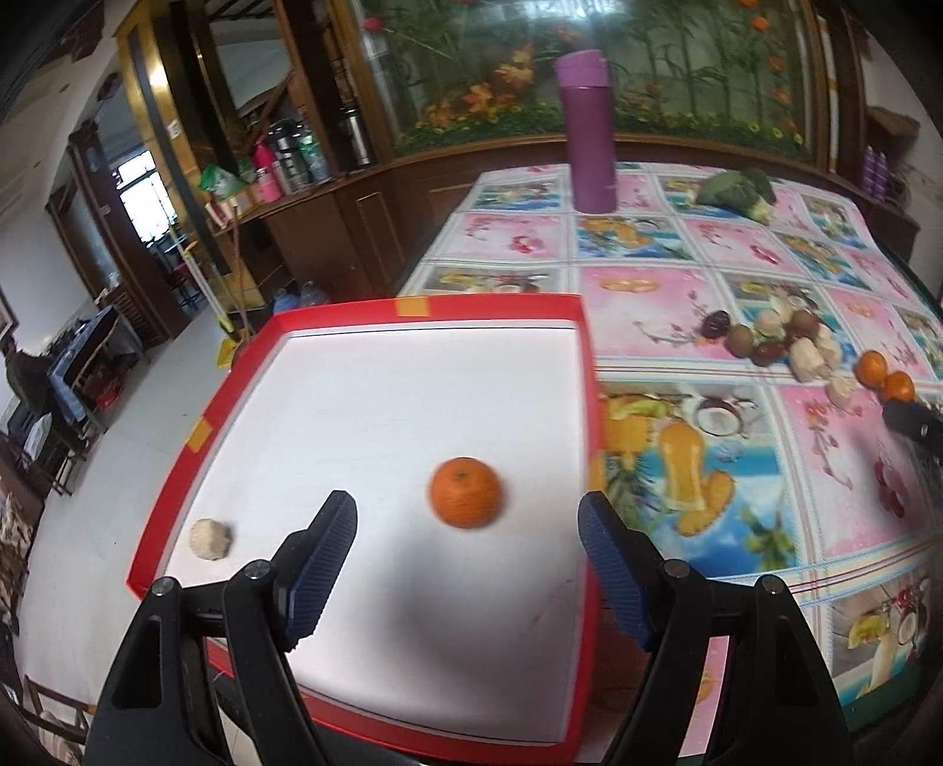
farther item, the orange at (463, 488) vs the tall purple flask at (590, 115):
the tall purple flask
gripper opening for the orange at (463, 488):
3 centimeters
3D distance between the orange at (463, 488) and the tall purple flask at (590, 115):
43 centimeters
